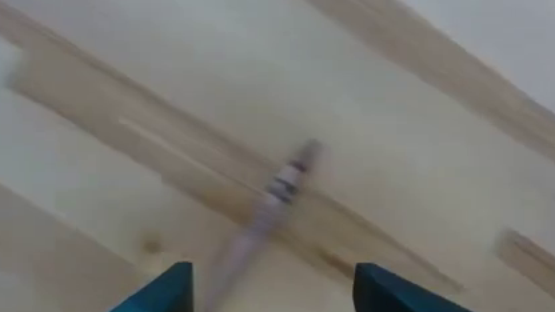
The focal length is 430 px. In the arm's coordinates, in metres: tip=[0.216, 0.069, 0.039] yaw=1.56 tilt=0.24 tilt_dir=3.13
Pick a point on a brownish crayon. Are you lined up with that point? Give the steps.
Brownish crayon: at (267, 215)
Going straight down, the gripper lands at: (272, 247)
Error right in the picture ~ -0.002 m
Error up in the picture ~ 0.012 m
Picture right, in the arm's axes = (cos(yaw), sin(yaw)) = (cos(1.56), sin(1.56)) = (0.011, 1.000)
Picture up, in the arm's axes = (-sin(yaw), cos(yaw)) = (-1.000, 0.011)
Move = error right * picture right + error up * picture up = -0.002 * (0.011, 1.000) + 0.012 * (-1.000, 0.011) = (-0.012, -0.002) m
Target = tip + move = (0.216, 0.069) + (-0.012, -0.002) = (0.204, 0.067) m
Length of the move = sqrt((-0.012)**2 + (-0.002)**2) = 0.012 m
Lined up (within 0.02 m)? 0.012 < 0.02, so yes
